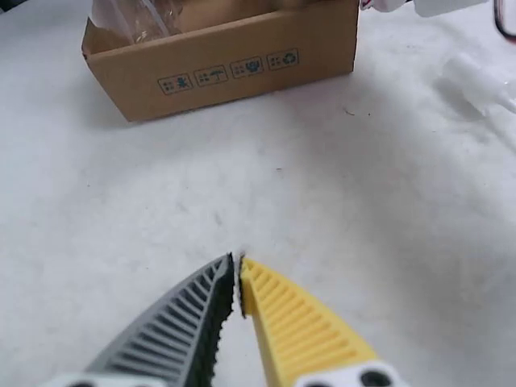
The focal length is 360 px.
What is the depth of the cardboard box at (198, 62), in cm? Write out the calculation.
Real span: about 17.5 cm
Edge pixels: (92, 72), (355, 49)
Apparent span = sqrt((355 - 92)^2 + (72 - 49)^2) = 264 px
Depth = focal length * real span / apparent span = 360 * 17.5 / 264 = 23.9 cm
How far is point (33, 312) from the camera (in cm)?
21.9
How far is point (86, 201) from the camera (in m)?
0.258
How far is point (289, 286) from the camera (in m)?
0.117
